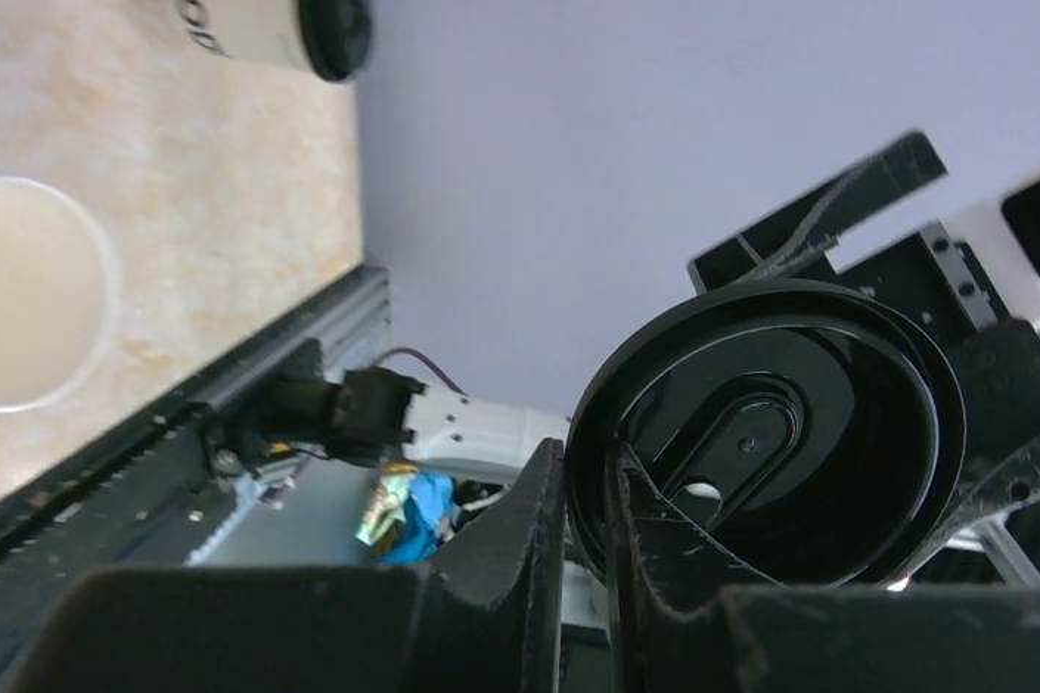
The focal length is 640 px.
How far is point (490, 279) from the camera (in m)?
0.882
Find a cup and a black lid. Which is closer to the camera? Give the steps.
Cup: pixel (30, 257), depth ≈ 35.6 cm
Black lid: pixel (334, 59), depth ≈ 43.5 cm
Compare the depths: 35.6 < 43.5
Closer to the camera: cup
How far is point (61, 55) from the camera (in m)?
0.359
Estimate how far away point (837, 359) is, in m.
0.145
